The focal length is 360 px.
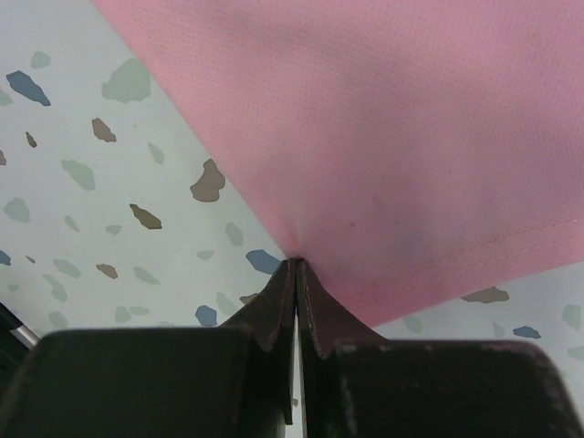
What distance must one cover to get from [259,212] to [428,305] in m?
0.078

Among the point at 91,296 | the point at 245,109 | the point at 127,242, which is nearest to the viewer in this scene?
the point at 245,109

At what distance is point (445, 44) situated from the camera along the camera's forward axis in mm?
96

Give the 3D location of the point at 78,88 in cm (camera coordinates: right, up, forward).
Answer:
(-7.7, 4.7, 12.4)

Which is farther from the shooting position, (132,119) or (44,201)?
(44,201)

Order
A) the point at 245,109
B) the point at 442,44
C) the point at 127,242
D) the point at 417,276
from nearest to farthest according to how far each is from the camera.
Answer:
the point at 442,44 → the point at 245,109 → the point at 417,276 → the point at 127,242

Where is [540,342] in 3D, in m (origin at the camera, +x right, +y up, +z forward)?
(0.103, -0.050, 0.151)

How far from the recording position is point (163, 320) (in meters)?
0.188

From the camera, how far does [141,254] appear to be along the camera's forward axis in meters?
0.164

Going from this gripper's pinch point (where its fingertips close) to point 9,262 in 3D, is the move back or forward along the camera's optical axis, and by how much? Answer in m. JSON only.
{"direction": "forward", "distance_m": 0.035}

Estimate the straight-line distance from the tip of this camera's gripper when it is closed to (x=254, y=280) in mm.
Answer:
23

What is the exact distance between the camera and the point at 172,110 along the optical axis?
123 millimetres

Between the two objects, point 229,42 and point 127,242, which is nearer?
point 229,42

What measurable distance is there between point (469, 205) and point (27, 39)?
15.7cm

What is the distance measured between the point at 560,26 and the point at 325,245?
9.5 centimetres

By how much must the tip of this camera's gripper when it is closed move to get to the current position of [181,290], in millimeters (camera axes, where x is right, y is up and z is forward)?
(-56, -14, 23)

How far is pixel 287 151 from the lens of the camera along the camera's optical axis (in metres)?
0.123

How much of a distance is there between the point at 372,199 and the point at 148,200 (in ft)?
0.294

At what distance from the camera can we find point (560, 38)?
91 mm

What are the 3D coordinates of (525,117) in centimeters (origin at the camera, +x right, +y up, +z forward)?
(6.5, 3.1, 10.3)

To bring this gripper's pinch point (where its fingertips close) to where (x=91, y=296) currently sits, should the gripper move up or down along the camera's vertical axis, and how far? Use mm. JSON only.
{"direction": "down", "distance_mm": 20}

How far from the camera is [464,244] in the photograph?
130 mm

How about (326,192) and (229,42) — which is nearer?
(229,42)

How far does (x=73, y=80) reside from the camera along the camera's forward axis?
123mm

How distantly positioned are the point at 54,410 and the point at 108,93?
12.1 centimetres

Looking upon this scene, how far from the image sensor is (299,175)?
0.127m

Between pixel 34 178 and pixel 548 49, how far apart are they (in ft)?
0.618
